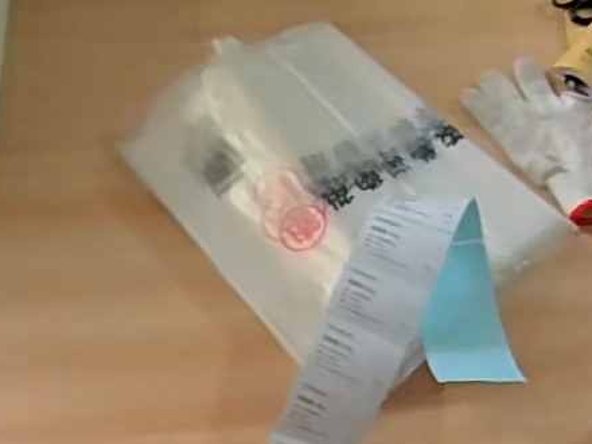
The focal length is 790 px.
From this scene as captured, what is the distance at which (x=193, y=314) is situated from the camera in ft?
1.94

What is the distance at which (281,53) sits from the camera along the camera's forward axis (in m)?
0.69

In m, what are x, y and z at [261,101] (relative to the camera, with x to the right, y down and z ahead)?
(-0.028, -0.099, 0.666)

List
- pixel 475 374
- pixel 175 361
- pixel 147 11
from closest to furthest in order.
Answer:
pixel 475 374, pixel 175 361, pixel 147 11

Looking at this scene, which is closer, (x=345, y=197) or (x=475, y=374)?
(x=475, y=374)

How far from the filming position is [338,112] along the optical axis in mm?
658

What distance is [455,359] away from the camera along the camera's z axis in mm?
511

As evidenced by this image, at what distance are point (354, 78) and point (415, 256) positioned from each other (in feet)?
0.69

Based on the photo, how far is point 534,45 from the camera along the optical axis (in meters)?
0.76

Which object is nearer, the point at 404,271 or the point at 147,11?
the point at 404,271

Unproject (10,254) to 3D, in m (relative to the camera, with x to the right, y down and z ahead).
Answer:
(-0.224, 0.027, 0.638)

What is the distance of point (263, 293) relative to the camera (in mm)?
584

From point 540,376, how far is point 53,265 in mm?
382

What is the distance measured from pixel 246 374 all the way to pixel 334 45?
1.019ft

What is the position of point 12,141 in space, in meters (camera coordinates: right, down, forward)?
(-0.237, -0.067, 0.687)

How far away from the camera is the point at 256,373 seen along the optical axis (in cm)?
55.4

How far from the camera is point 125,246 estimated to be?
63.1 centimetres

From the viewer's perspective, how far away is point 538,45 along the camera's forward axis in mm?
754

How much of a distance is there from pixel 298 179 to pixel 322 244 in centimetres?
6.1

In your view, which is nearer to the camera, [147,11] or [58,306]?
[58,306]

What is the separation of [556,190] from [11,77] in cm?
47.7

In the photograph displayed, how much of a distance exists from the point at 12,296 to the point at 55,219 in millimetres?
72

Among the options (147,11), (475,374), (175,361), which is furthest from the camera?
(147,11)
